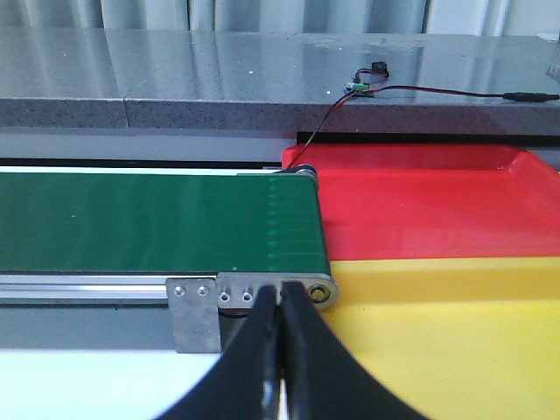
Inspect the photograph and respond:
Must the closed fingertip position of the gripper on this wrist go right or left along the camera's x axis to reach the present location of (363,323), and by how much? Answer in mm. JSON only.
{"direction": "right", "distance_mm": 65}

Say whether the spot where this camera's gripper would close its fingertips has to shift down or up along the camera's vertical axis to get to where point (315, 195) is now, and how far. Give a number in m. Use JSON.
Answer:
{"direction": "up", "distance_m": 0.036}

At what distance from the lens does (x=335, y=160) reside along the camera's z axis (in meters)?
0.584

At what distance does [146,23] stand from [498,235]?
0.986 meters

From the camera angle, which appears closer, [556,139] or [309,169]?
[309,169]

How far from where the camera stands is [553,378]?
11.68 inches

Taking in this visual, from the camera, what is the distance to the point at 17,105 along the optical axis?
544 millimetres

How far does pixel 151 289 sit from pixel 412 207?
328mm

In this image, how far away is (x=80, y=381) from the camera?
0.297 metres

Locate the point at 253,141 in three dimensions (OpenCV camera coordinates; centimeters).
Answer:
(-3.3, -8.0, 58.5)

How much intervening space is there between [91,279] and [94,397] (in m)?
0.077

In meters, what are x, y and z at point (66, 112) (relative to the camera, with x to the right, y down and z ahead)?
(-0.266, -0.110, 0.549)

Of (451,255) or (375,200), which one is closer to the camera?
(451,255)

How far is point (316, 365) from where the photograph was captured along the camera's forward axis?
0.245 ft

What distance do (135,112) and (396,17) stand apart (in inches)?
32.04

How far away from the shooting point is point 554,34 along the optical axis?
1.075m

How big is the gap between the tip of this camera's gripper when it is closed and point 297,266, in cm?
18.0

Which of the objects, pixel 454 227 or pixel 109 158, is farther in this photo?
pixel 109 158

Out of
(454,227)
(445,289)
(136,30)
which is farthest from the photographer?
(136,30)

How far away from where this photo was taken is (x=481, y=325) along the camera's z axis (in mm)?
340

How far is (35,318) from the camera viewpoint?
34.6 cm

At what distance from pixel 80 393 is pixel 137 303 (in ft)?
0.220

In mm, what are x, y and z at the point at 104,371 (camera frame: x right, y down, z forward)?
(-121, 120, 304)

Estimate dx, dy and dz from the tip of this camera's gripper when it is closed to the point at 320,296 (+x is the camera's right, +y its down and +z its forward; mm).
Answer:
(26, 33, 174)

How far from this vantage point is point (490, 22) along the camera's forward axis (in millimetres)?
1076

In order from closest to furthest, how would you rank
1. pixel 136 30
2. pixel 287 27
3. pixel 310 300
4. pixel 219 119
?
1. pixel 310 300
2. pixel 219 119
3. pixel 136 30
4. pixel 287 27

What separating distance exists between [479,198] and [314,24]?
0.766 metres
